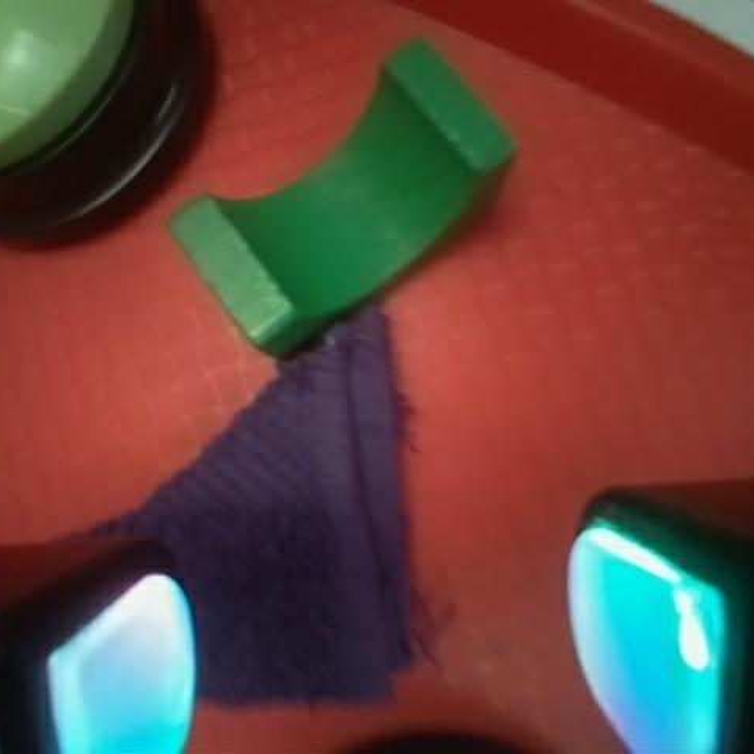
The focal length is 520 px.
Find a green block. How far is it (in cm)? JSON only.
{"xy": [354, 197], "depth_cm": 10.9}
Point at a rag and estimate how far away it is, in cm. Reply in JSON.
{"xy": [308, 541], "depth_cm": 10.4}
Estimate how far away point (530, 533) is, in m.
0.116
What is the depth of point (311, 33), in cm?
12.5
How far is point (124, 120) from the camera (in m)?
0.108
